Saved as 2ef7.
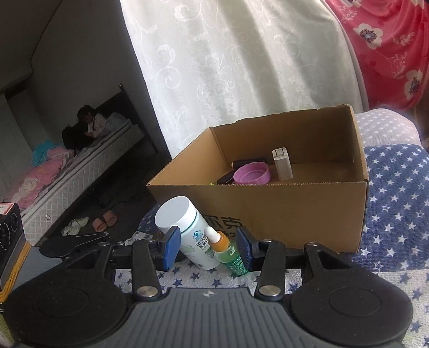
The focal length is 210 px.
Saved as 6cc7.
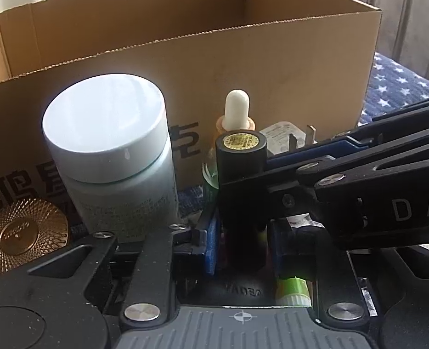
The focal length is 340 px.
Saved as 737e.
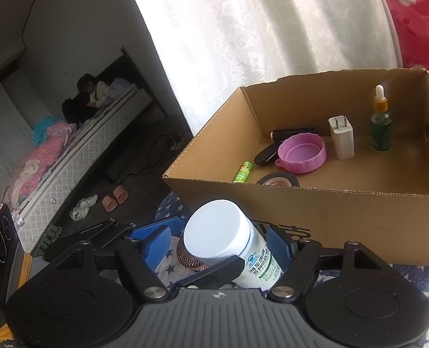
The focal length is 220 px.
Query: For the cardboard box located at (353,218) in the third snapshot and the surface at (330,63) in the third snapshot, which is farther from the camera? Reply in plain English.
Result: The surface at (330,63) in the third snapshot lies farther out.
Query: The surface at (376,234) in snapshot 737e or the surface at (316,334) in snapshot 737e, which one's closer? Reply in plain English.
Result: That's the surface at (316,334) in snapshot 737e.
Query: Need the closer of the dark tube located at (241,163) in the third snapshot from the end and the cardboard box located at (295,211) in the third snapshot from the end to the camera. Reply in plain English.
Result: Looks like the cardboard box.
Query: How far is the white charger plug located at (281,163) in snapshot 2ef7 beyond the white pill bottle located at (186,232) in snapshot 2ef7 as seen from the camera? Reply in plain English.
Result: Around 13.3 cm, I think.
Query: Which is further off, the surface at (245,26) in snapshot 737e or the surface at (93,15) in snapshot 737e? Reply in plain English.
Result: It's the surface at (93,15) in snapshot 737e.
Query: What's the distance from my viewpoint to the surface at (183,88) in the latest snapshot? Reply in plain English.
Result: Close to 44.7 cm.
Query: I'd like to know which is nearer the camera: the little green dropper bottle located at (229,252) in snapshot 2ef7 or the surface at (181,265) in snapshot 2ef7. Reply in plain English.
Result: The little green dropper bottle located at (229,252) in snapshot 2ef7 is the nearer one.
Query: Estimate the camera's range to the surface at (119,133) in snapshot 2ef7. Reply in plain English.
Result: I'd say 208.6 cm.
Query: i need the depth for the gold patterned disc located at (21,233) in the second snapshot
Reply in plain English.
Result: 16.2 cm.
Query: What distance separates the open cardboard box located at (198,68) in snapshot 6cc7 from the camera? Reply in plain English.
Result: That's 19.3 cm.
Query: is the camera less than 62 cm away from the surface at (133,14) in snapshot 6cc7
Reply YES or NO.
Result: YES.
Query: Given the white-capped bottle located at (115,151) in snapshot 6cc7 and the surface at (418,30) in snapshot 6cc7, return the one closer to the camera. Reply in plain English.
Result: It's the white-capped bottle located at (115,151) in snapshot 6cc7.
